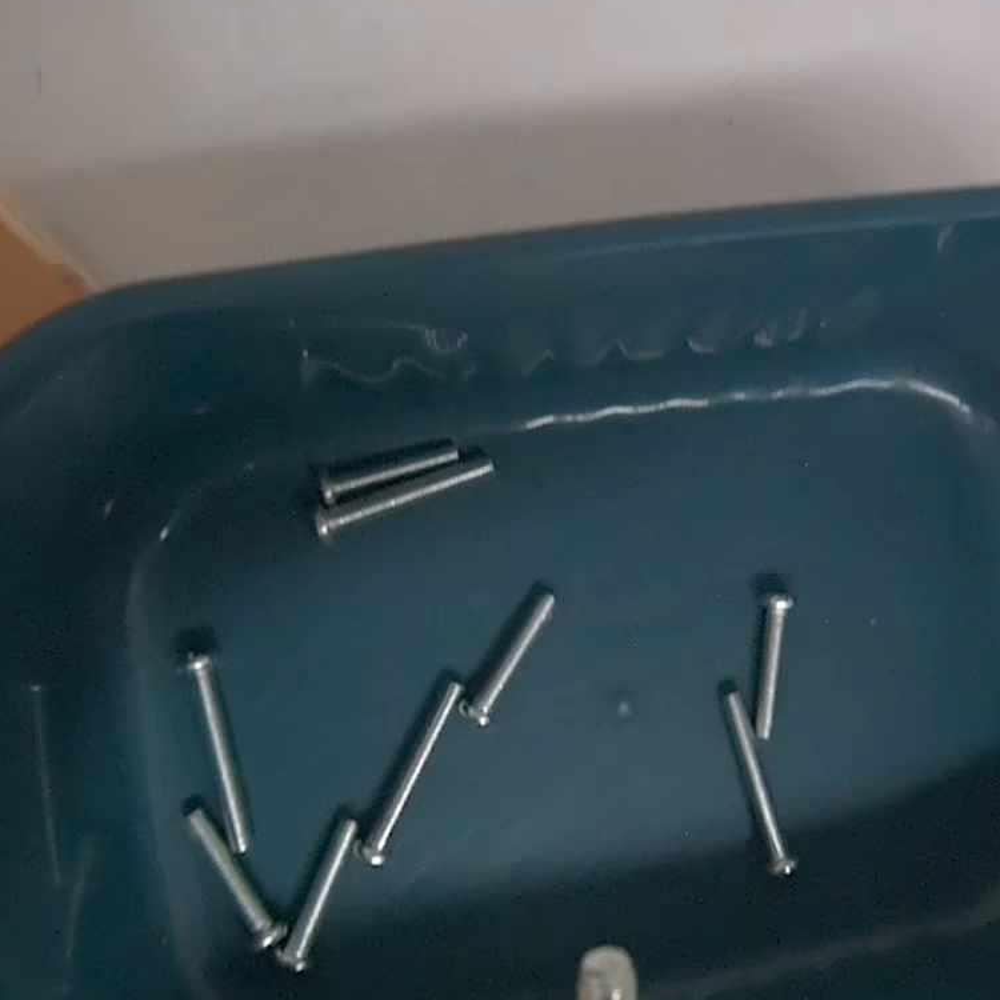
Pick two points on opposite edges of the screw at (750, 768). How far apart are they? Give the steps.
Actual span ≈ 4.6 cm
Edge pixels: (723, 685), (786, 875)
Span in the image = √((786 − 723)² + (875 − 685)²) = 200 px
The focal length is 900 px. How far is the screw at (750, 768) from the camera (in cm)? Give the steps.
Distance from the camera = focal length × actual span / span in the image = 900 × 4.6 / 200 = 20.7 cm
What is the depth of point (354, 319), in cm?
16.3
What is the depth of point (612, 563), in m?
0.218
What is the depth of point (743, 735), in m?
0.220
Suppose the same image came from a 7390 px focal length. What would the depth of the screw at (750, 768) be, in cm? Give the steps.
Distance from the camera = focal length × actual span / span in the image = 7390 × 4.6 / 200 = 170.0 cm
